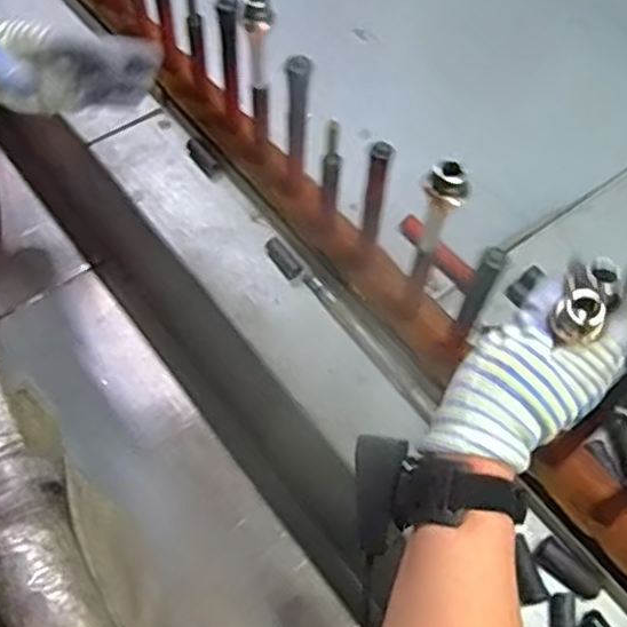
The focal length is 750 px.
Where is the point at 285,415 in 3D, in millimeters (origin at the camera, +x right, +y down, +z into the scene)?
(-29, 105, 765)

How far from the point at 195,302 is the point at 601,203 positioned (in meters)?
0.440

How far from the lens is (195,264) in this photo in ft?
2.226

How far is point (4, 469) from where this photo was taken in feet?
2.163

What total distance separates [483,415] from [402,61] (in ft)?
1.885

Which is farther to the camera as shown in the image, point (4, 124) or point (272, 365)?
point (4, 124)

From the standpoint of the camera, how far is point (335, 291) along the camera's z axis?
2.163 feet

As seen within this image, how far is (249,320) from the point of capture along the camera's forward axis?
0.661 meters

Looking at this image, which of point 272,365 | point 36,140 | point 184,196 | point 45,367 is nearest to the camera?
point 272,365

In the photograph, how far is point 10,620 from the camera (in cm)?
63.8

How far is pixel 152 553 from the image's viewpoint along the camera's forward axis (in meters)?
0.719

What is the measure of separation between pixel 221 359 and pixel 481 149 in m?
0.371

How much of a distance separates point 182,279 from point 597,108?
50.6 centimetres

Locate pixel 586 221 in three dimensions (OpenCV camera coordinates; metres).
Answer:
(0.265, -0.090, 0.736)

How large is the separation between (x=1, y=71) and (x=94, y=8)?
340 mm

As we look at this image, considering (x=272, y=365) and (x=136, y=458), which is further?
(x=136, y=458)

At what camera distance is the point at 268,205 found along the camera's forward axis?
2.357 ft

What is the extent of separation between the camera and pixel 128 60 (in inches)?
22.25

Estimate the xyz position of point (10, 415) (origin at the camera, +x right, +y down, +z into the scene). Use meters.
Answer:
(-0.306, 0.104, 0.747)

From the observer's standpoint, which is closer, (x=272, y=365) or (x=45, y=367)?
(x=272, y=365)

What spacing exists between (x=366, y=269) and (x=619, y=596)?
31.5 cm

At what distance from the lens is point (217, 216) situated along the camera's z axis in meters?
0.712

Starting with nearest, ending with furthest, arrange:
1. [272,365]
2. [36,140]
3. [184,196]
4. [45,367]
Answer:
1. [272,365]
2. [184,196]
3. [45,367]
4. [36,140]
